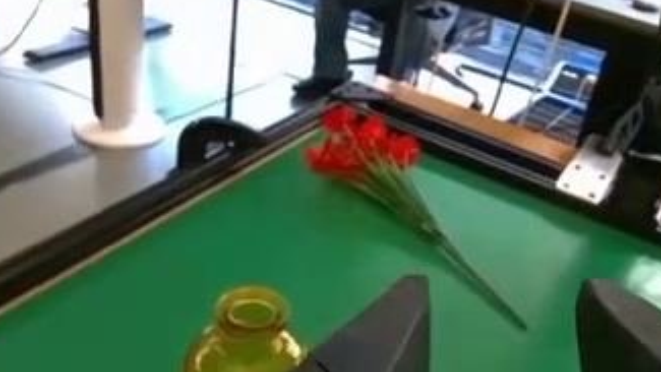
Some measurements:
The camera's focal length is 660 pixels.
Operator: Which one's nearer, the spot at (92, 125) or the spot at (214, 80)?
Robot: spot at (92, 125)
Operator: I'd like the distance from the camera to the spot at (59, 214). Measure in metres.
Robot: 2.09
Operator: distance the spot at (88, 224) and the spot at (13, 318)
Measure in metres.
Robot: 0.10
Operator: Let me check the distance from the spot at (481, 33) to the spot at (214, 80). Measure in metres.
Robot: 1.22
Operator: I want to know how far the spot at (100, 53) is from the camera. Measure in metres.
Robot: 2.37
